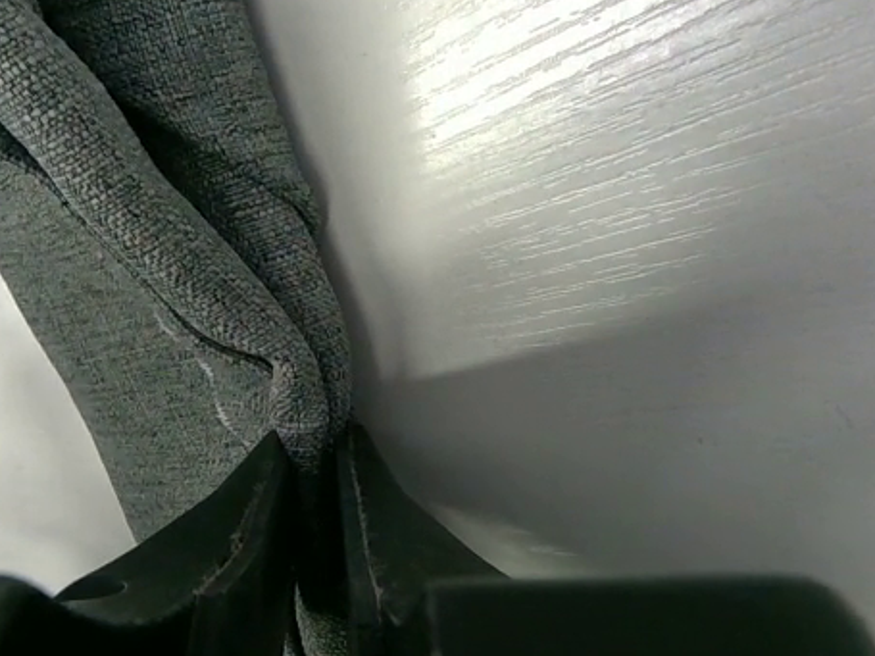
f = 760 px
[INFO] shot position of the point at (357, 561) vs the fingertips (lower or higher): Lower
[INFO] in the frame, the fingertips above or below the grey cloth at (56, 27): Below
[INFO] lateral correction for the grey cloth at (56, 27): Left
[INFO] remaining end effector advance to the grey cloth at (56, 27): 0.044 metres
